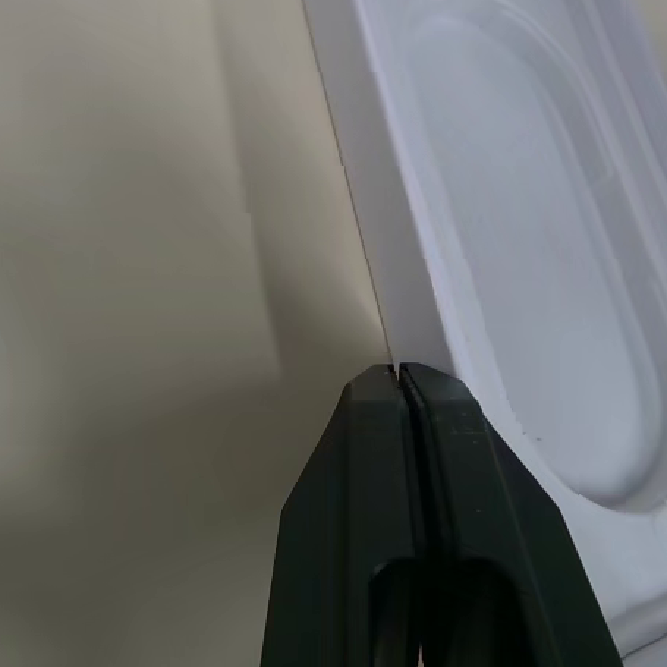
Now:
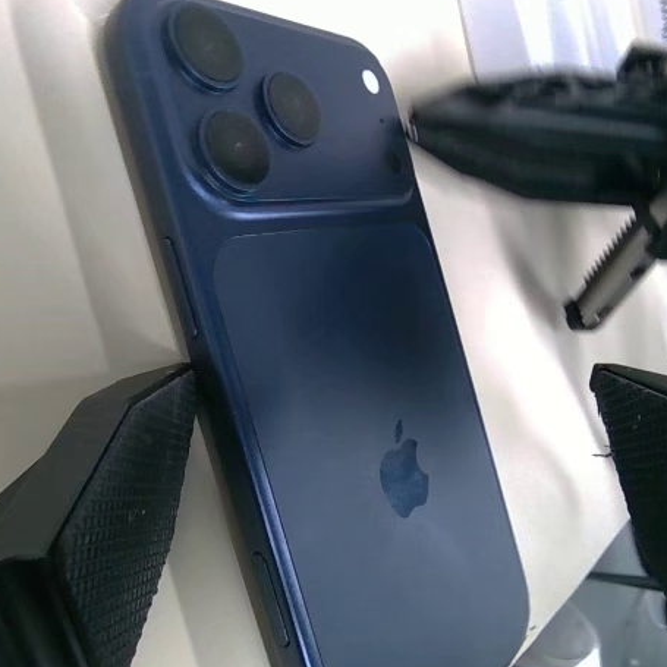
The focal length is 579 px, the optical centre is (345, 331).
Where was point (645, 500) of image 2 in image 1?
on the gripper
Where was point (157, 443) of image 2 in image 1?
on the gripper
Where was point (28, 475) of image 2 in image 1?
on the gripper
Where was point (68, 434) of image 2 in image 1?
on the gripper
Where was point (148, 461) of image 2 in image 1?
on the gripper
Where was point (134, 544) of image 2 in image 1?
on the gripper
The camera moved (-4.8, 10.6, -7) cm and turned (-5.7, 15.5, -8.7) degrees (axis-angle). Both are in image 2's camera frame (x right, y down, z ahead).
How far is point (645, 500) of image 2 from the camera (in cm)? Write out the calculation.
In image 1: it moves with the camera, so can't triangulate
Estimated depth ≈ 8.4 cm
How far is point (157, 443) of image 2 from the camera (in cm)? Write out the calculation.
In image 1: it moves with the camera, so can't triangulate
Estimated depth ≈ 8.2 cm
